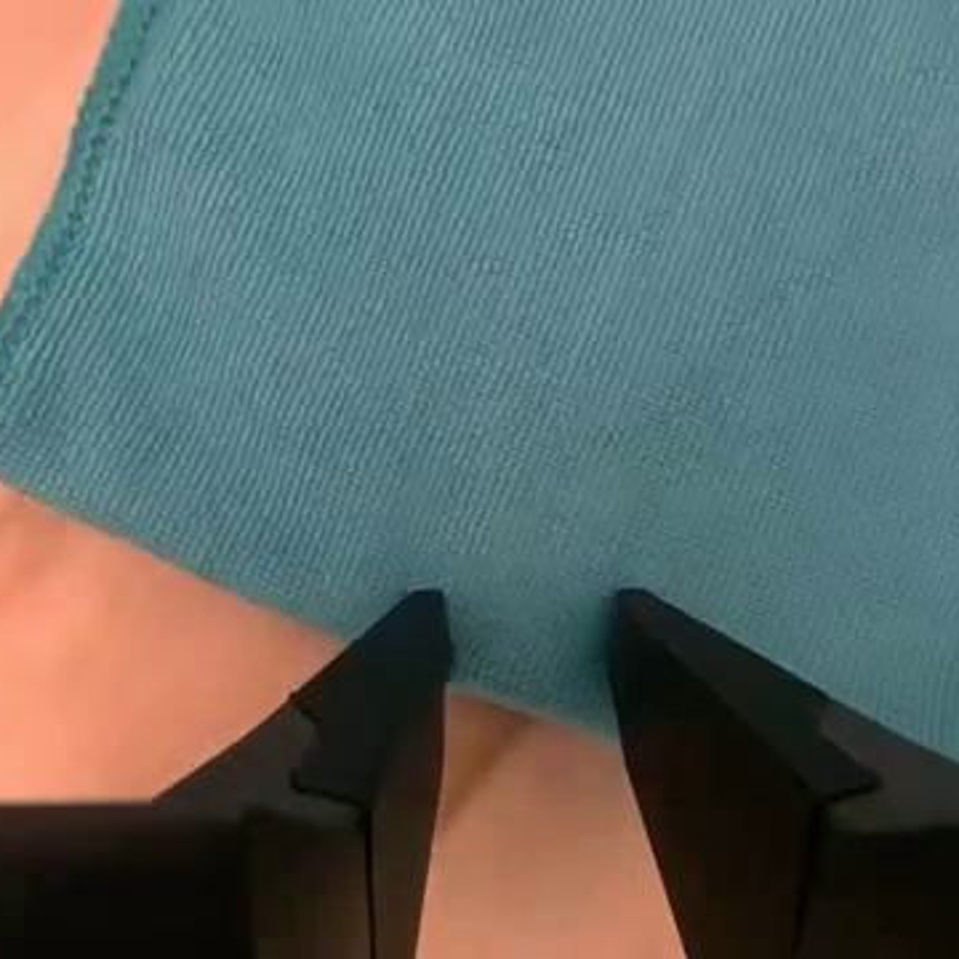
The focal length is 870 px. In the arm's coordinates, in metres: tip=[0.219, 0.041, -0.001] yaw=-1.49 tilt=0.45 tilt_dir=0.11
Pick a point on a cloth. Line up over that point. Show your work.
Cloth: pixel (744, 305)
Going straight down, the gripper lands at: (535, 636)
Offset right in the image ≈ 0.029 m
Offset up in the image ≈ 0.045 m
Image right, in the arm's axes = (cos(yaw), sin(yaw)) = (cos(-1.49), sin(-1.49)) = (0.081, -0.997)
Image up, in the arm's axes = (-sin(yaw), cos(yaw)) = (0.997, 0.081)
Move = offset right × image right + offset up × image up = 0.029 × (0.081, -0.997) + 0.045 × (0.997, 0.081) = (0.047, -0.025) m
Target = tip + move = (0.219, 0.041) + (0.047, -0.025) = (0.266, 0.016) m
Distance to move = √(0.047² + (-0.025)²) = 0.053 m
Already lined up (within 0.02 m)? 0.053 ≥ 0.02, so no
